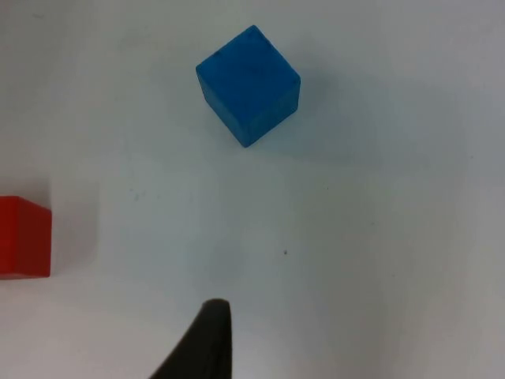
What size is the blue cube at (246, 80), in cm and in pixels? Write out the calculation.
Real span ≈ 6.6 cm
Opposite edges: (222, 47), (278, 123)
Span in the image = √((278 - 222)² + (123 - 47)²) = 94 px
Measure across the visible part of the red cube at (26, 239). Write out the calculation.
Real span ≈ 4.9 cm
Opposite edges: (26, 199), (26, 277)
Span in the image = 277 - 199 = 78 px
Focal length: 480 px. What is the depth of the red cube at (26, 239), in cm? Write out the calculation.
Distance = focal length × real span / span in the image = 480 × 4.9 / 78 = 30.2 cm
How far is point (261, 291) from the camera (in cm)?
32.7
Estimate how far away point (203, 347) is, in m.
0.090
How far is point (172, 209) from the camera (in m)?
0.343
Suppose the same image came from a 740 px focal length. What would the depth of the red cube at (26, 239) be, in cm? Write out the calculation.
Distance = focal length × real span / span in the image = 740 × 4.9 / 78 = 46.5 cm
